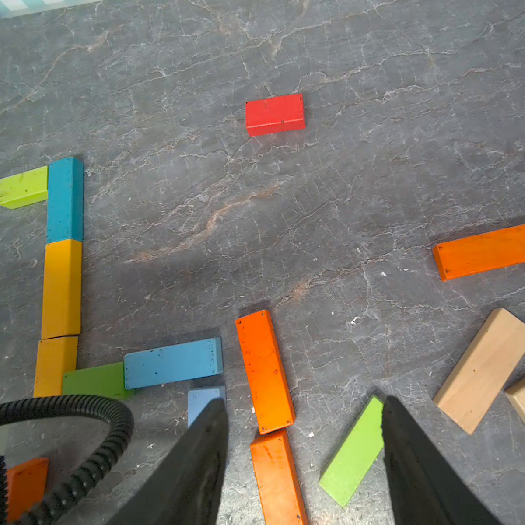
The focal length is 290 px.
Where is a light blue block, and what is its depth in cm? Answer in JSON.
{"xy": [183, 362], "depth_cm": 25.9}
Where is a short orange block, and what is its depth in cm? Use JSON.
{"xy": [509, 246], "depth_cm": 24.3}
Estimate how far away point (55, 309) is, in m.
0.29
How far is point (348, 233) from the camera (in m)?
0.28
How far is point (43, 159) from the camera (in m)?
0.35
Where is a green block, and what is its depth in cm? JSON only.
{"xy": [352, 462], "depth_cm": 22.8}
